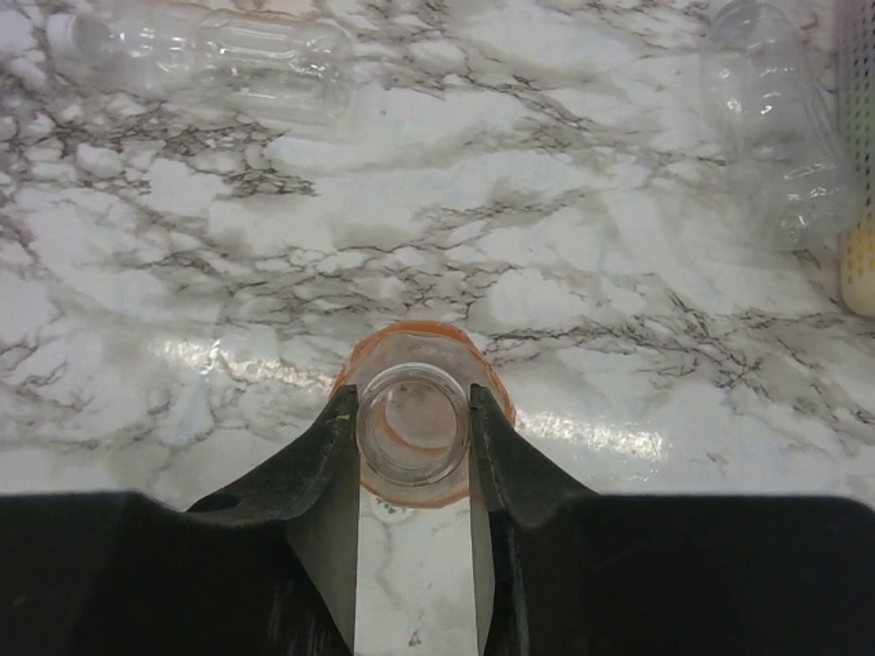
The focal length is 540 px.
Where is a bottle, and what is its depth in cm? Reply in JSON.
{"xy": [788, 164], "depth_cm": 39.0}
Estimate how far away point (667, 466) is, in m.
0.343
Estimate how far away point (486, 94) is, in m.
0.405
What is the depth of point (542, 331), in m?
0.363
